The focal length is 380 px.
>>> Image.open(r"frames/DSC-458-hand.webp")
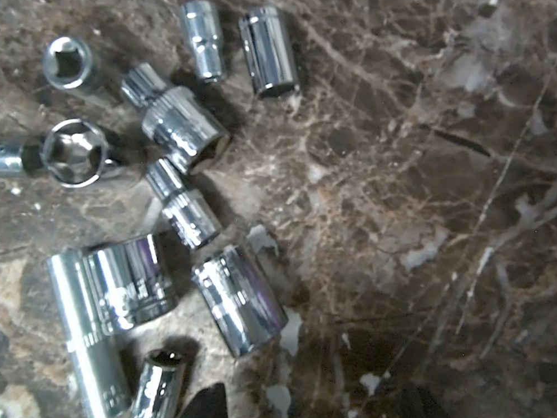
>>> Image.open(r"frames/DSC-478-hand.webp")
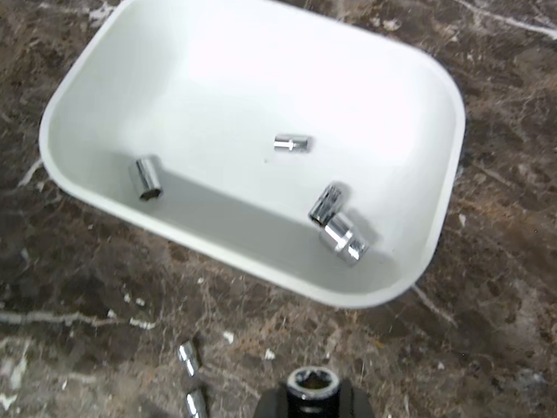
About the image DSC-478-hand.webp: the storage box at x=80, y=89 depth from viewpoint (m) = 0.24
